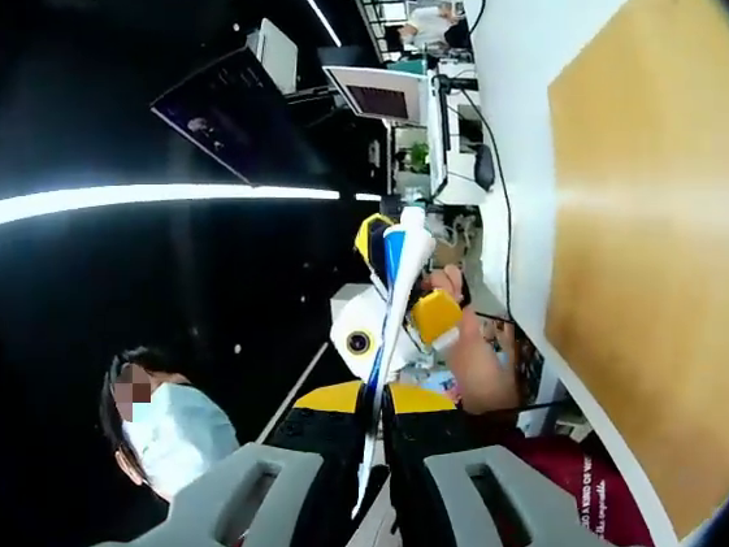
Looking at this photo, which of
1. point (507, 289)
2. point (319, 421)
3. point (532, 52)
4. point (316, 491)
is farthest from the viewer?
point (507, 289)

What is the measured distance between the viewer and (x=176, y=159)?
198.0cm

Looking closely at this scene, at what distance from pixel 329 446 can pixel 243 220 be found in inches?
129.85

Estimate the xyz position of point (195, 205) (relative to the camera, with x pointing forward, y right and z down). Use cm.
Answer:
(228.1, -167.7, -64.3)

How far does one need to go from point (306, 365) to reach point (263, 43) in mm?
4803

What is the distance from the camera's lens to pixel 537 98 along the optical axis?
0.29m

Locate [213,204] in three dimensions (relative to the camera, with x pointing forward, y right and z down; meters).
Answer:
(2.504, -1.590, -0.702)

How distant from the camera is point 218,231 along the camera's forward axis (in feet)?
8.63

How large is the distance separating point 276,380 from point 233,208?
2.44 m

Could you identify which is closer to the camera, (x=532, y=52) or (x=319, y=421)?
(x=319, y=421)

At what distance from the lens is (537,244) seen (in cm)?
37.5

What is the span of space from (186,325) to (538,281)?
2.84 m

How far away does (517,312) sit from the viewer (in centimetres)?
46.5

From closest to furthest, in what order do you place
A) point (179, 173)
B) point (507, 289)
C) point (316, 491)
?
point (316, 491), point (507, 289), point (179, 173)

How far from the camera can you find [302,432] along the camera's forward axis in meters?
0.07

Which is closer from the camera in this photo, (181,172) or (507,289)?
(507,289)

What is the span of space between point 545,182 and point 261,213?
338.6cm

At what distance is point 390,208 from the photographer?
4.45 m

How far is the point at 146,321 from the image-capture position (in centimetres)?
181.1

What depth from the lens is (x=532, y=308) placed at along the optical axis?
1.281ft

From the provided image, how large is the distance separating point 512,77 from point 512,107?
65 millimetres

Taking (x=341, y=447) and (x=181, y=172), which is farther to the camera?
(x=181, y=172)

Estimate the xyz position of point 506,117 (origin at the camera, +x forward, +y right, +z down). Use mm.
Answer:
(464, 305, -335)
